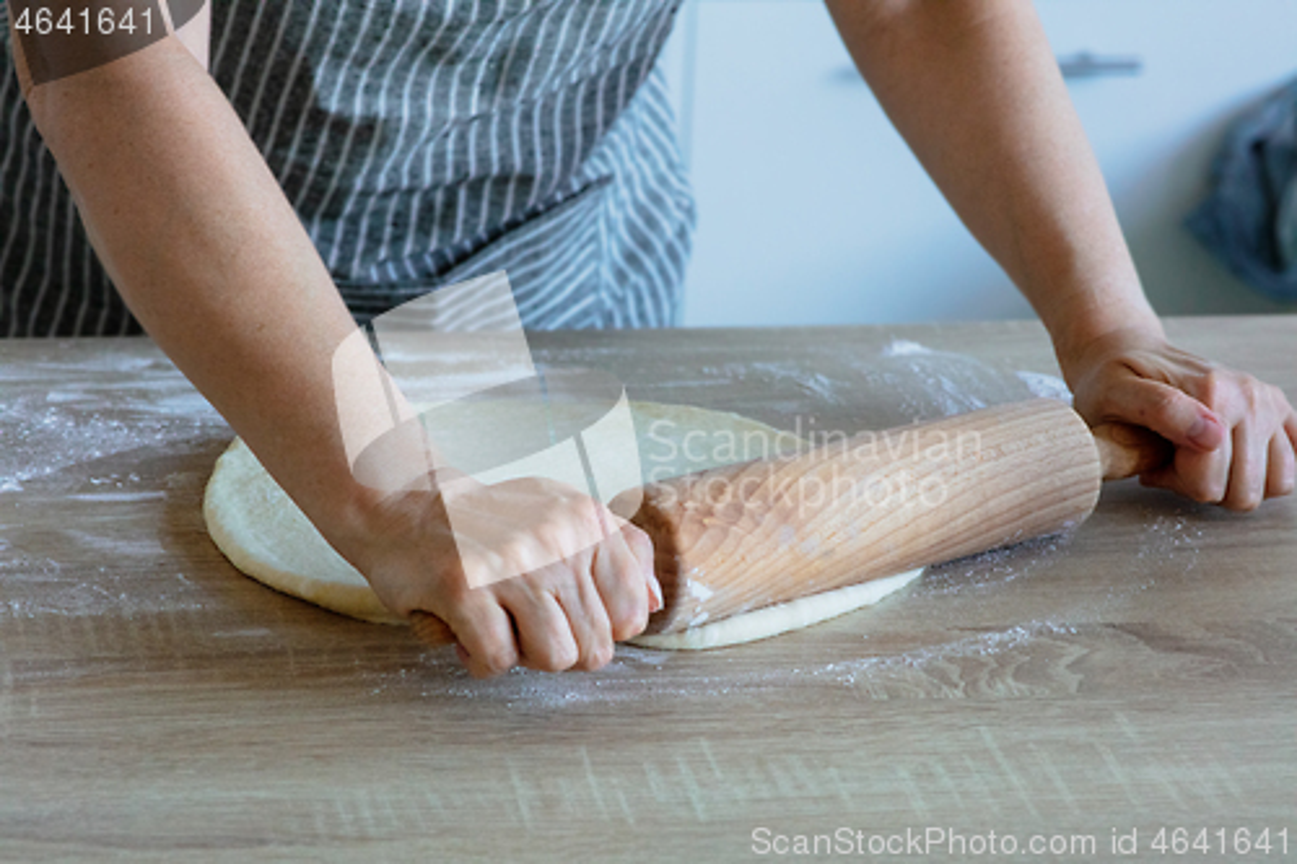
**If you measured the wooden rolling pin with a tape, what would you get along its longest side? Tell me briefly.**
Looks like 38.0 cm.

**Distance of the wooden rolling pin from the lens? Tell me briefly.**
It's about 86.4 cm away.

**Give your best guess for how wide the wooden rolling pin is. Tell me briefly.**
It's about 6.9 cm across.

